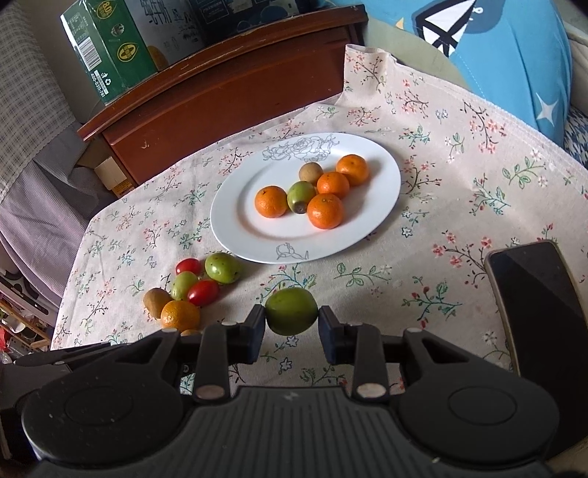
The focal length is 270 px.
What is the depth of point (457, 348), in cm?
7.0
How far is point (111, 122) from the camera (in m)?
0.331
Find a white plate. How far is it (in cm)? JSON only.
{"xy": [286, 239], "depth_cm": 24.4}
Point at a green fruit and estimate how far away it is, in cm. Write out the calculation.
Location: (290, 309)
Opposite edges: (287, 288), (295, 334)
Apparent size = sqrt((295 - 287)**2 + (334 - 288)**2) = 47 px
Physical size ~ 2.4 cm
Depth = focal length * physical size / apparent size = 270 * 2.4 / 47 = 13.8 cm
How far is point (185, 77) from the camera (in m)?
0.313
